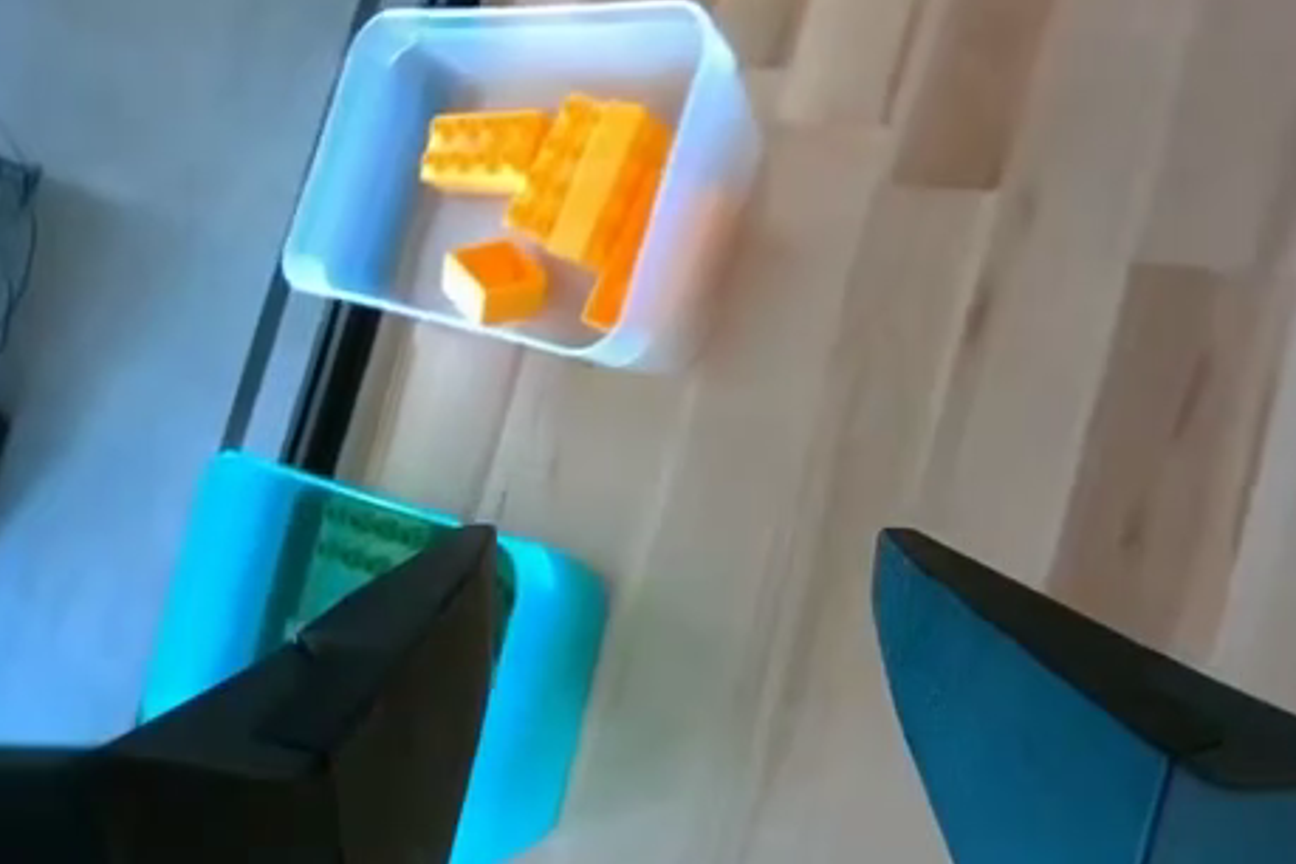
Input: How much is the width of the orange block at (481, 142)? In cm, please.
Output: 3.6
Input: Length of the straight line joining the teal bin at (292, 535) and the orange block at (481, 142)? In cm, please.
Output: 20.5
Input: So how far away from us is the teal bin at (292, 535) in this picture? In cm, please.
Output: 43.8
